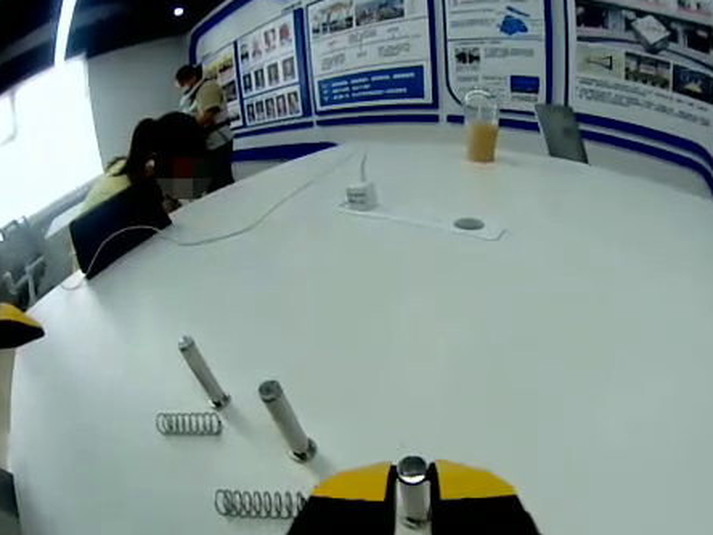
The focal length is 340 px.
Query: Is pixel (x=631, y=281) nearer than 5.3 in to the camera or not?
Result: No.
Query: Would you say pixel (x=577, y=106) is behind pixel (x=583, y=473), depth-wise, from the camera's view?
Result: Yes.
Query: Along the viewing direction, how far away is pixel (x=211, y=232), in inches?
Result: 21.5 in.
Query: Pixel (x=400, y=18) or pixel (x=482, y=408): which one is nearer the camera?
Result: Pixel (x=482, y=408).
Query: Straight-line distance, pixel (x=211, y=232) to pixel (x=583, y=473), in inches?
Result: 23.2 in.
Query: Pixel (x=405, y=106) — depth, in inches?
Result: 88.2 in.
